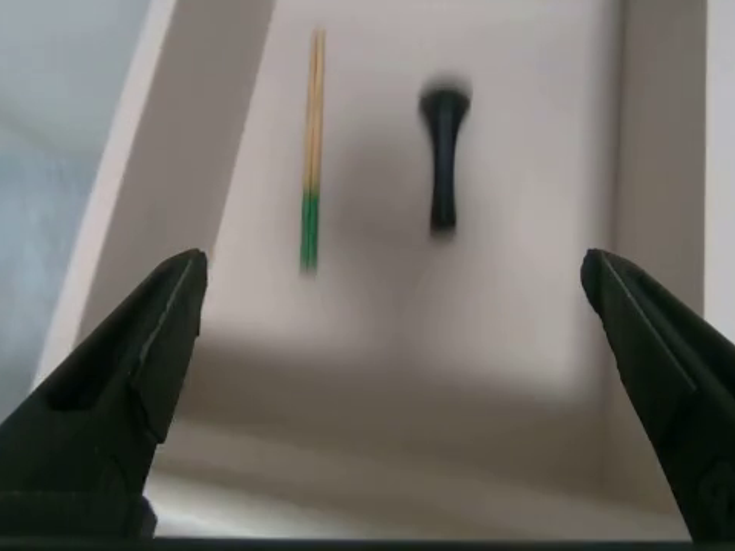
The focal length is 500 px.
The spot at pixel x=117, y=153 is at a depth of 31 cm.
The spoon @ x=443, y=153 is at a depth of 44 cm.
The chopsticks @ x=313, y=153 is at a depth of 46 cm.
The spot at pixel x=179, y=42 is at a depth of 35 cm.
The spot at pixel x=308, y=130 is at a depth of 47 cm.
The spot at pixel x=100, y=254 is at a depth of 29 cm.
